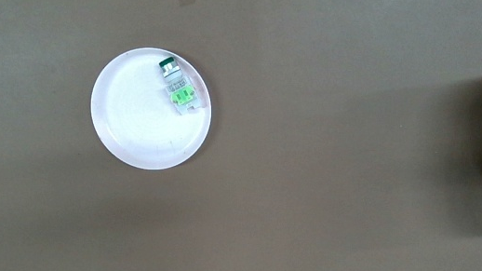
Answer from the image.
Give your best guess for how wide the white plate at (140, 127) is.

Roughly 18.5 cm.

